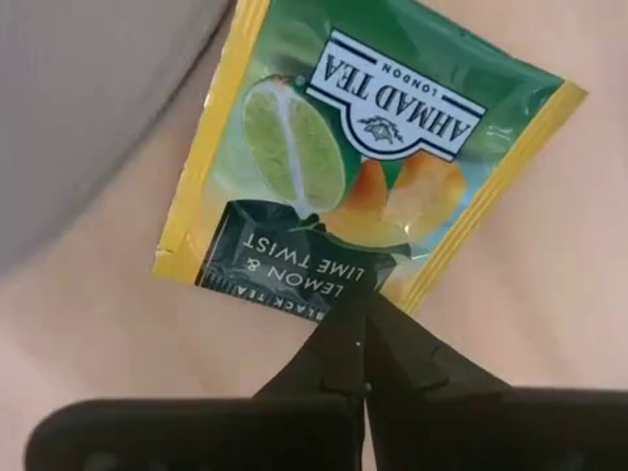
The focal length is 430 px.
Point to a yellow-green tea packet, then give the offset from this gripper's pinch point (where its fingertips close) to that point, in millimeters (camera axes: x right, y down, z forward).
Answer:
(363, 170), offset (-3, -31, -29)

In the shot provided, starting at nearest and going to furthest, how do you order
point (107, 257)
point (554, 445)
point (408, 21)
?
1. point (554, 445)
2. point (408, 21)
3. point (107, 257)

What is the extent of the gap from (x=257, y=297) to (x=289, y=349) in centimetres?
1.8

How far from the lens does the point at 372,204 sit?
83 millimetres

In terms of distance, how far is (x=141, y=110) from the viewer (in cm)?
7.6

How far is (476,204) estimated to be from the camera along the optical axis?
8.4 centimetres

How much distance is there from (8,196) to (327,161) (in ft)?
0.200

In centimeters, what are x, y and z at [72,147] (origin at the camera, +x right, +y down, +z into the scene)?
(-4.4, -1.6, 7.7)

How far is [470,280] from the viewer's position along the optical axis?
95 mm

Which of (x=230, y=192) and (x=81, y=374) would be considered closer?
(x=230, y=192)

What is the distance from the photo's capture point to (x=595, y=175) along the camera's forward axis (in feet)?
0.275

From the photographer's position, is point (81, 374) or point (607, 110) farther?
point (81, 374)

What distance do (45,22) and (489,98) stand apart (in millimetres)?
75

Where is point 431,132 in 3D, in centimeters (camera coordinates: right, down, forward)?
(2.1, -1.9, 7.6)

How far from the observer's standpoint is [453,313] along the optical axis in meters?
0.099

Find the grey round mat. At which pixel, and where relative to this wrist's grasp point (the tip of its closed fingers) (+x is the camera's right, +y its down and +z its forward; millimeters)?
(24,118), offset (-63, -40, -34)

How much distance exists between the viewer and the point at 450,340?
10.4 cm

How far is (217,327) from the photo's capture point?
10.0 centimetres

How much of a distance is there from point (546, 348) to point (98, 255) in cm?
10.8
